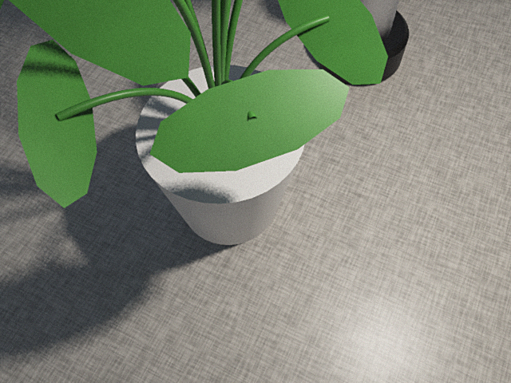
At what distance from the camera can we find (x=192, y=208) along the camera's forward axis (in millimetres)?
309

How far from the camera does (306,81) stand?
0.721ft

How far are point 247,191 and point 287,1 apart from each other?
105mm

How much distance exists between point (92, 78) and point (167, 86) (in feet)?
0.518

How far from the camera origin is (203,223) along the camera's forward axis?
33.4 centimetres

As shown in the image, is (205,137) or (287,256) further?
(287,256)

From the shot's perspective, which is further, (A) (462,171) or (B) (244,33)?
(B) (244,33)

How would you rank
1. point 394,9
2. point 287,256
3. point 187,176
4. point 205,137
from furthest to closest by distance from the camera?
1. point 394,9
2. point 287,256
3. point 187,176
4. point 205,137

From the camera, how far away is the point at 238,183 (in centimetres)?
29.8

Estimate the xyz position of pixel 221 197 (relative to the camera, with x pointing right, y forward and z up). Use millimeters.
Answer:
(-19, 293, -3)

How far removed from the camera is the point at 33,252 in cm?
37.9

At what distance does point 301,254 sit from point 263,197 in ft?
0.295

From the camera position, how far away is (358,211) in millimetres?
393

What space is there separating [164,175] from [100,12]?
0.150 meters

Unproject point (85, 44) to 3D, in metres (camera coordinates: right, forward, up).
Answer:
(-0.051, 0.157, 0.044)

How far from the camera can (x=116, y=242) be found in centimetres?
38.3

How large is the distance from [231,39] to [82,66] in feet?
0.820

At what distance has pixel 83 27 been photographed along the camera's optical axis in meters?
0.157

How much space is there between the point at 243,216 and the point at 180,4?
0.145 m

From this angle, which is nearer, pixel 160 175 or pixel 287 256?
pixel 160 175

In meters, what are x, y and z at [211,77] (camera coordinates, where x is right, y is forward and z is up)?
(-0.023, 0.269, 0.059)

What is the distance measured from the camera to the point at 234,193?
0.966ft

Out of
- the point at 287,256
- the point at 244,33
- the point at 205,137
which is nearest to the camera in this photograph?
the point at 205,137
